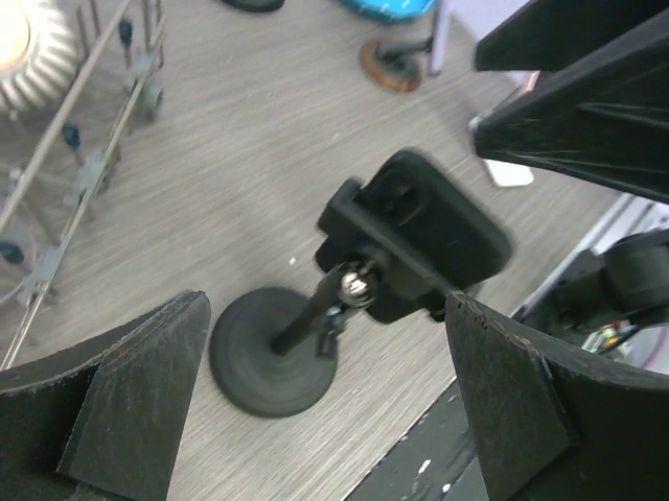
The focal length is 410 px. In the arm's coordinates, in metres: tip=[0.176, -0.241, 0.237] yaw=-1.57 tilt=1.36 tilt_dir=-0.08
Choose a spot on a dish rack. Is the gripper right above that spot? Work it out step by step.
Dish rack: pixel (43, 244)
Where the gripper would land: (242, 388)
Offset right in the image ≈ -0.140 m
Offset up in the image ≈ 0.069 m
Image right, in the arm's axes = (cos(yaw), sin(yaw)) = (cos(-1.57), sin(-1.57)) = (0.001, -1.000)
Image up, in the arm's axes = (-sin(yaw), cos(yaw)) = (1.000, 0.001)
Move = offset right × image right + offset up × image up = -0.140 × (0.001, -1.000) + 0.069 × (1.000, 0.001) = (0.069, 0.140) m
New position = tip + move = (0.176, -0.241) + (0.069, 0.140) = (0.245, -0.101) m
Length of the move = √(0.069² + 0.140²) = 0.156 m
Lined up (within 0.02 m)? 0.156 ≥ 0.02, so no
